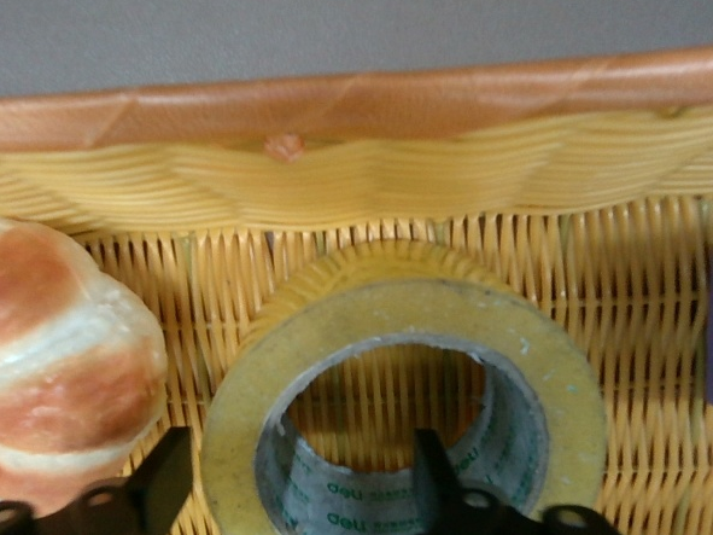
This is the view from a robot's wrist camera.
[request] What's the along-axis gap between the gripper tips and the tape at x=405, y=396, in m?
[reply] 0.016 meters
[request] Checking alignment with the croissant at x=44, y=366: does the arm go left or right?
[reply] left
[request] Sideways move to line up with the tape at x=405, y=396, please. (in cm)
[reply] 3.9 centimeters right
